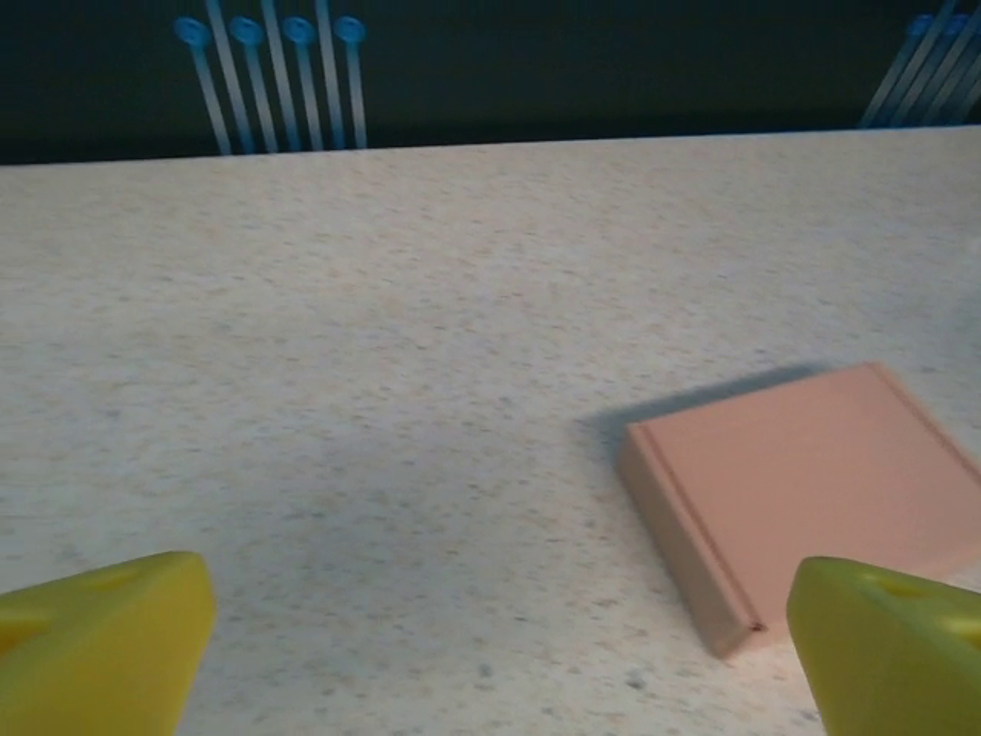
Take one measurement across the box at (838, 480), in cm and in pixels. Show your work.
Physical span ≈ 15.5 cm
Edge pixels: (660, 548), (949, 438)
Apparent span = √((949 - 660)² + (548 - 438)²) = 309 px
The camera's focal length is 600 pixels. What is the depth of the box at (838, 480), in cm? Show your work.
Distance = focal length × physical span / apparent span = 600 × 15.5 / 309 = 30.1 cm
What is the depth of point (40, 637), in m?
0.07
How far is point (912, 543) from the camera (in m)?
0.26
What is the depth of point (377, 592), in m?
0.27
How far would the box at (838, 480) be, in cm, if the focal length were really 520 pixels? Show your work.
Distance = focal length × physical span / apparent span = 520 × 15.5 / 309 = 26.1 cm
